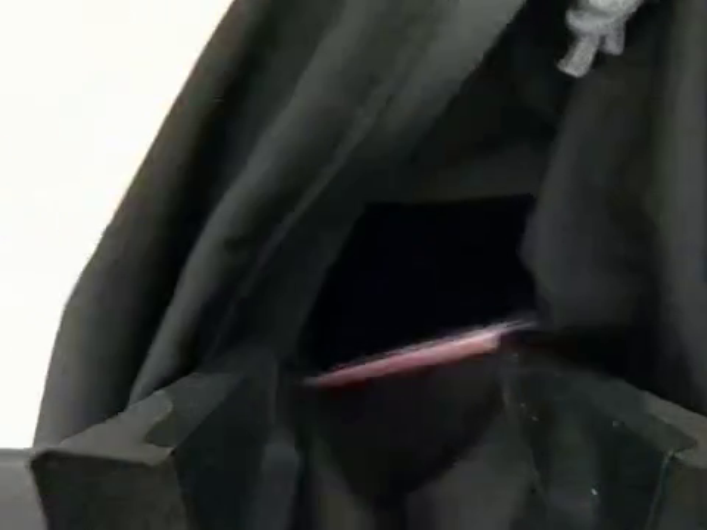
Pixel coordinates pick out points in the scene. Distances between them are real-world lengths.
### Please compute the straight-line distance between point (x=424, y=371) and point (x=582, y=230).
Estimated: 5 centimeters.

### what's the real distance point (x=15, y=211) to point (x=411, y=408)
approx 29 centimeters

### Checking: how far is point (x=503, y=370) from point (x=12, y=401)?
Just about 28 centimeters.

### Is it point (x=582, y=230) or point (x=424, y=371) that's closer to the camera?
Point (x=582, y=230) is the nearer one.

### Can you tell how far point (x=15, y=211) is from the camera?
29 centimeters from the camera.

### camera to point (x=411, y=408) distance pls
About 11 centimeters.

### Farther one, point (x=632, y=225) or point (x=12, y=401)?
My answer is point (x=12, y=401).

### Find the depth of point (x=503, y=370).
10 centimeters or so.

